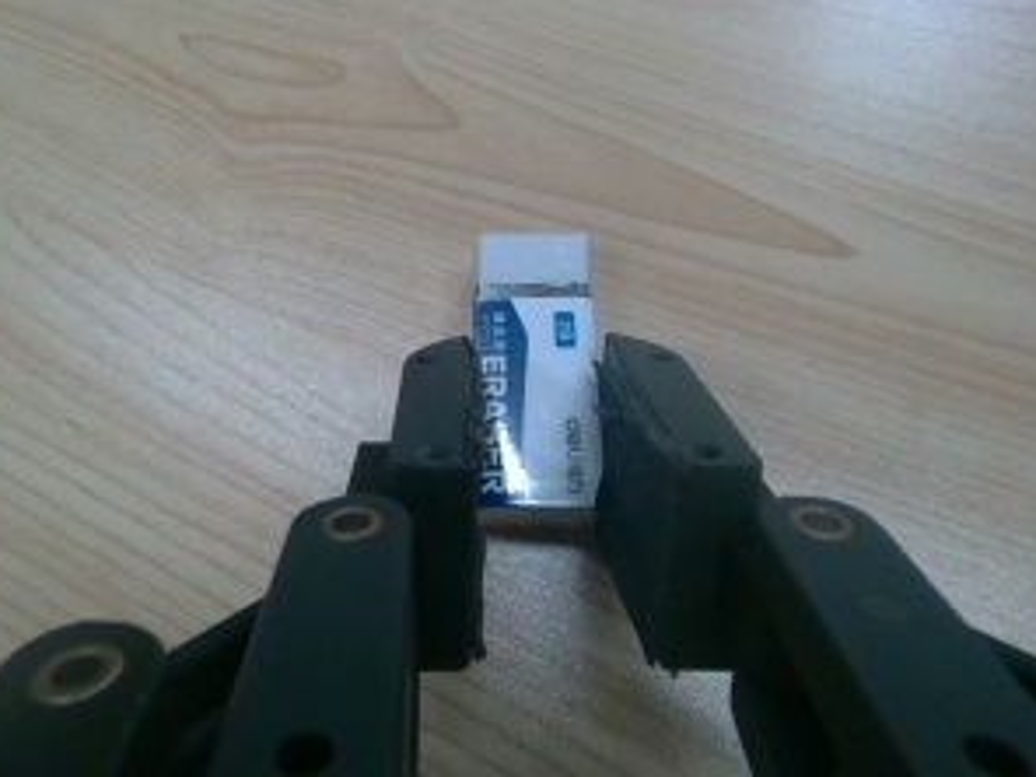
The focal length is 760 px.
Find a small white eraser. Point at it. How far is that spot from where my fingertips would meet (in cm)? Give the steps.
Where the fingertips would meet: at (531, 400), depth ≈ 11.2 cm
Small white eraser: at (533, 386), depth ≈ 9.1 cm
Ahead = object depth − fingertip depth = 9.1 − 11.2 = -2.1 cm
Right of the fingertips ≈ -0.1 cm
Down from the fingertips ≈ -0.3 cm
Total distance = √(ahead² + right² + down²) = √((-2.1)² + (-0.1)² + (-0.3)²) = 2.1 cm
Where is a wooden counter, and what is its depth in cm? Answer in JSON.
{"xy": [82, 201], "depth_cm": 13.7}
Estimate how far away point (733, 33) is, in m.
0.147
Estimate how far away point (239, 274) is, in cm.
12.9
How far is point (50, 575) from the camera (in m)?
0.109
